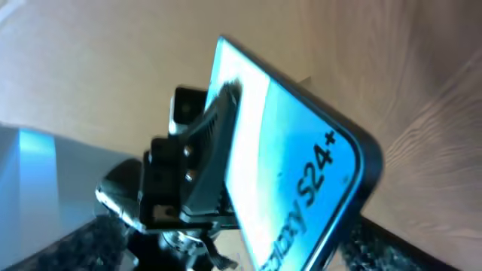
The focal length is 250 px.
the phone at (303, 170) offset from gripper (L/R) ... 2.0 centimeters to the right.
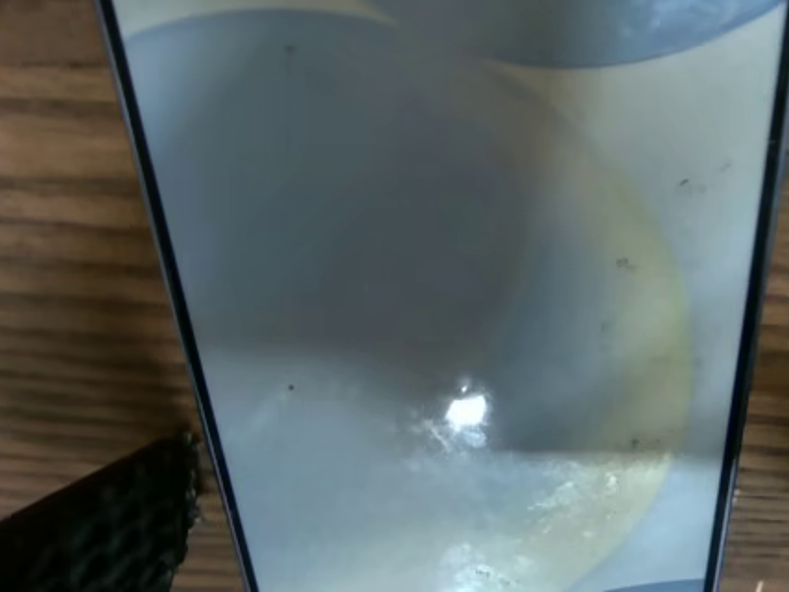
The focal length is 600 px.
the phone at (459, 115) offset from gripper (L/R) ... 0.2 centimeters to the left.
